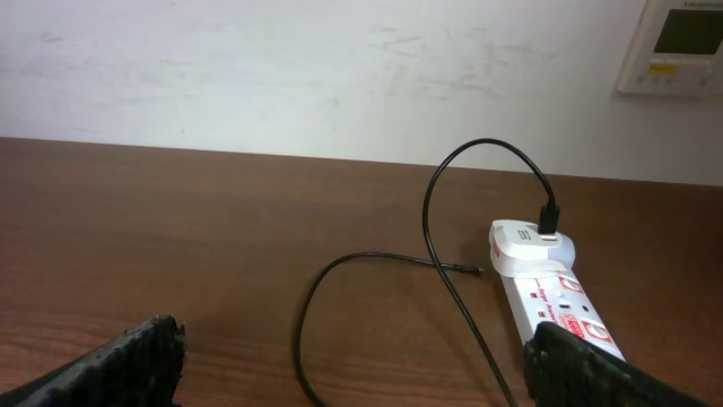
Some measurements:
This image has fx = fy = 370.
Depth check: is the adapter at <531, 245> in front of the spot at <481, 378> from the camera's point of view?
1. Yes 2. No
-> 2. No
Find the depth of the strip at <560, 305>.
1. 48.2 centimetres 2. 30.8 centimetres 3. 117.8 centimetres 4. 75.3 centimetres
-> 2. 30.8 centimetres
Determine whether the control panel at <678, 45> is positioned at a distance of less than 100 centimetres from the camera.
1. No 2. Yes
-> 2. Yes
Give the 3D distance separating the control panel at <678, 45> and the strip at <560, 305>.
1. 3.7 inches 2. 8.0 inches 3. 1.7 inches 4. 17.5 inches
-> 4. 17.5 inches
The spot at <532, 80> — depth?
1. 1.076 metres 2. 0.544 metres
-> 2. 0.544 metres
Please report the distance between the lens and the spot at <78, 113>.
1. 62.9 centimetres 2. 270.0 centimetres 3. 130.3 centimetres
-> 1. 62.9 centimetres
